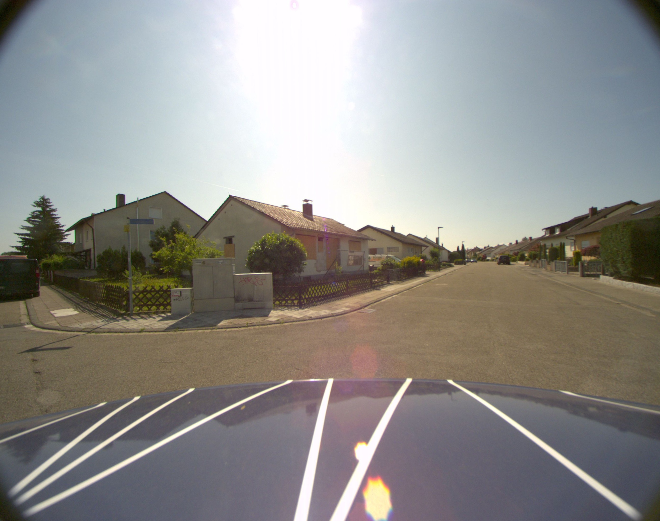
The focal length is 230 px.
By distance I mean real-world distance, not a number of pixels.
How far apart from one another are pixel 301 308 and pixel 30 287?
13920 mm

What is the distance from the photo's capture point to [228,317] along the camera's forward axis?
6.73m

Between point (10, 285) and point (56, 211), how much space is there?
47.7 m

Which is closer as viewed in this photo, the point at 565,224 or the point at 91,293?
the point at 91,293

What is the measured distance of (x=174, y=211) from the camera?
94.2 feet

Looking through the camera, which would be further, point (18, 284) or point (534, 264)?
point (534, 264)

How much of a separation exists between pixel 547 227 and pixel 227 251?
57.6m

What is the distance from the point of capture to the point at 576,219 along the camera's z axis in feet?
146

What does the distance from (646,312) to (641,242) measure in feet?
18.1

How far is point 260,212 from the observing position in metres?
14.2

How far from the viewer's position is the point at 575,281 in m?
14.5

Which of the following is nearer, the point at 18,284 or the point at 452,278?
the point at 18,284

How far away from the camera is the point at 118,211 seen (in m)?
24.5

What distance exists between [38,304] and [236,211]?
10049 mm

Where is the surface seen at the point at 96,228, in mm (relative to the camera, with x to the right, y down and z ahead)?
(-23544, -3456, 23236)

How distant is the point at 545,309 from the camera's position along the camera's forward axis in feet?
24.2

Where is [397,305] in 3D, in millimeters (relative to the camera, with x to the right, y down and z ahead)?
(2407, 1546, 8496)

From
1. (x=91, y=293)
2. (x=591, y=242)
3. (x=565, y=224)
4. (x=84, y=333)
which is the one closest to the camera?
(x=84, y=333)

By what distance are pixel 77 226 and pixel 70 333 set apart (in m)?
31.2

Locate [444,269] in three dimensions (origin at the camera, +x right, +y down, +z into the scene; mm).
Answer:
(15402, 857, 31373)

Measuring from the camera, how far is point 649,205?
82.1 feet

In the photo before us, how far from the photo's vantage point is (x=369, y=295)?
34.8 feet

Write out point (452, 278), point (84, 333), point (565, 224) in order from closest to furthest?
1. point (84, 333)
2. point (452, 278)
3. point (565, 224)
